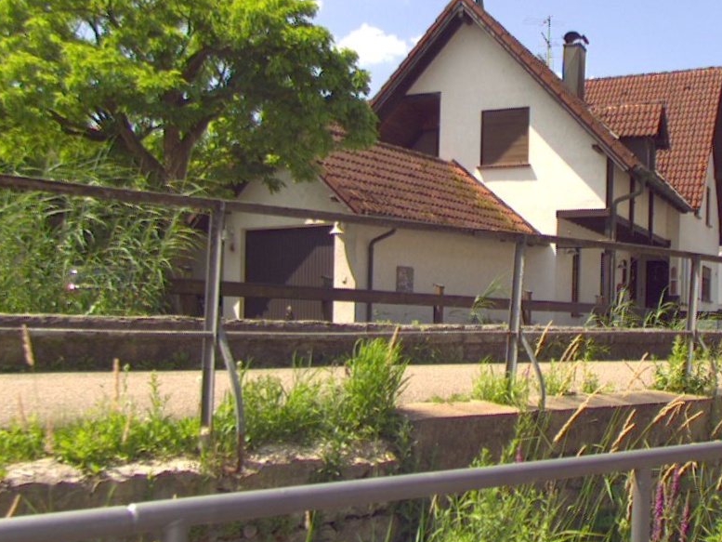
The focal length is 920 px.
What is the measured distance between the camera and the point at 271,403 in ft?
14.3

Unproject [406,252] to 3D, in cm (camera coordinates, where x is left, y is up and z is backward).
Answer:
(-90, 34, -1779)

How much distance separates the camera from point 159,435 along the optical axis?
3.97 meters

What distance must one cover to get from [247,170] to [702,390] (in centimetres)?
1037

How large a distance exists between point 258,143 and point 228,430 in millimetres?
10496

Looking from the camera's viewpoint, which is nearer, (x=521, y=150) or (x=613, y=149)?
(x=613, y=149)

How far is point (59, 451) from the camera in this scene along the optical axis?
3.71m

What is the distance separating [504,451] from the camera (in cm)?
499

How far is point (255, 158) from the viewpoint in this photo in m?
15.0

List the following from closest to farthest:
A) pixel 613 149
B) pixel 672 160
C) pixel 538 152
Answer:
1. pixel 613 149
2. pixel 538 152
3. pixel 672 160

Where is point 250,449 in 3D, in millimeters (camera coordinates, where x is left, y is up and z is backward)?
(456, -720, -3862)

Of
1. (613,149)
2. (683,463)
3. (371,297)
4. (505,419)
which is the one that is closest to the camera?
(505,419)

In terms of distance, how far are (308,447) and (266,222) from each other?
14.1m

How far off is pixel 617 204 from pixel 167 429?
702 inches

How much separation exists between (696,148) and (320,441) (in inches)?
1017

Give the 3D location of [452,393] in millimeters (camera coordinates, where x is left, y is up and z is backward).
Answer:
(-530, -682, -5269)

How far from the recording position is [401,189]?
17956mm

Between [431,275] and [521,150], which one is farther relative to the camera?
[521,150]

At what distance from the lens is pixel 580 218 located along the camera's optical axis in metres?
21.9

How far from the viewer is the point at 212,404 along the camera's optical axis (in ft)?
13.5

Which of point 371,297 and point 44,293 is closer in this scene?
point 44,293

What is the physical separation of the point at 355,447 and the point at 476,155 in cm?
1807

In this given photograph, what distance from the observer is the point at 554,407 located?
17.0ft
